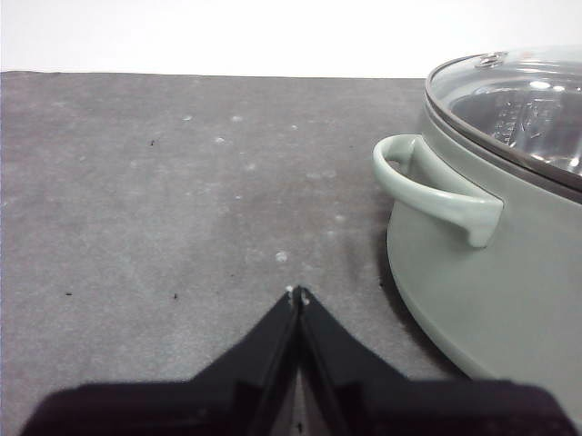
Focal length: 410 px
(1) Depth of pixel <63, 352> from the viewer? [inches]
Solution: 9.7 inches
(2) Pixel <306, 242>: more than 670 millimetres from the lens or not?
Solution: no
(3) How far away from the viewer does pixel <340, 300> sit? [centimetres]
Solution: 29.0 centimetres
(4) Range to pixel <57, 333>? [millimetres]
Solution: 258 millimetres
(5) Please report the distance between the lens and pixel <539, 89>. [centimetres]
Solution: 30.8 centimetres
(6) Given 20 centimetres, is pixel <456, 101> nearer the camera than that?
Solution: no
